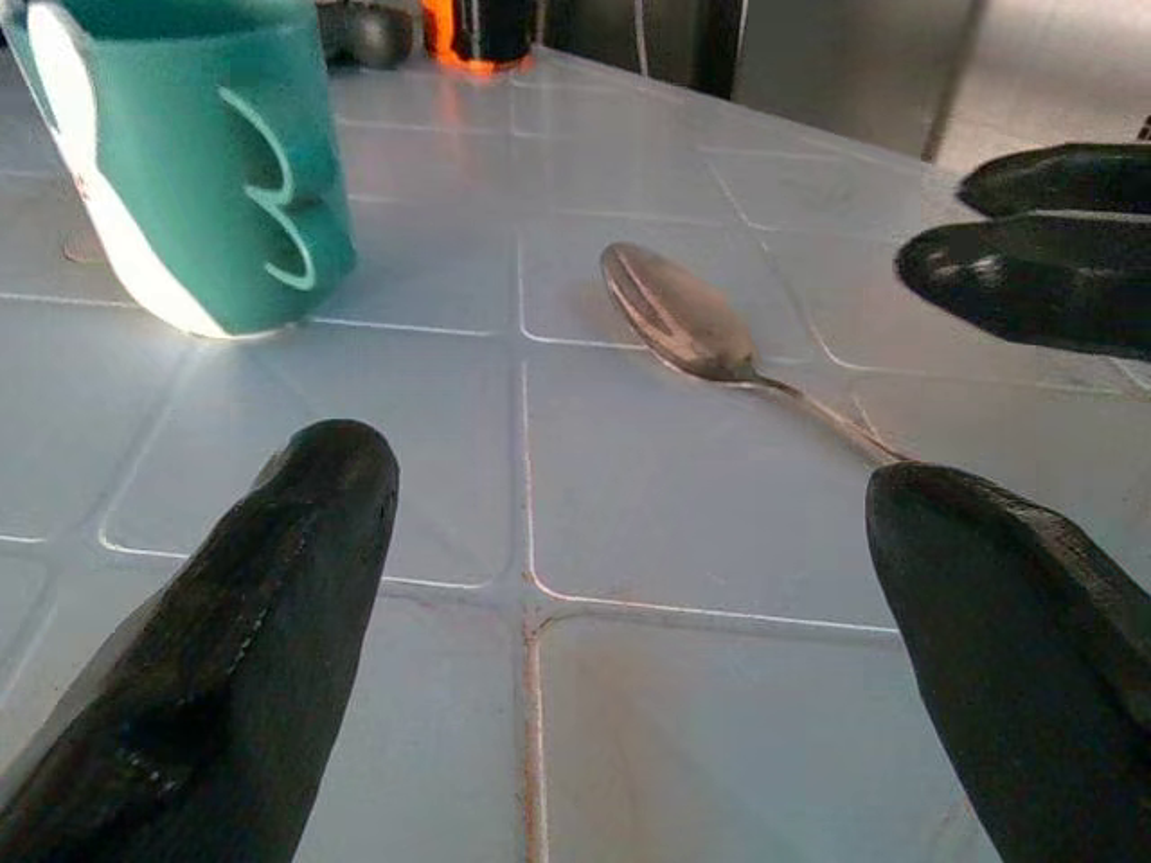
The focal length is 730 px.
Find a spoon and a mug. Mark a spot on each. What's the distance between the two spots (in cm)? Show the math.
Spoon: at (702, 333), depth ≈ 23.6 cm
Mug: at (200, 164), depth ≈ 19.3 cm
Difference across the image ≈ 14.6 cm
Depth difference = 23.6 - 19.3 = 4.3 cm
Distance = √(difference across the image² + depth difference²) = √(14.6² + 4.3²) = 15.2 cm
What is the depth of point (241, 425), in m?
0.215
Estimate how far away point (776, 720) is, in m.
0.150
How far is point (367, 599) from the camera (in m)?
0.091
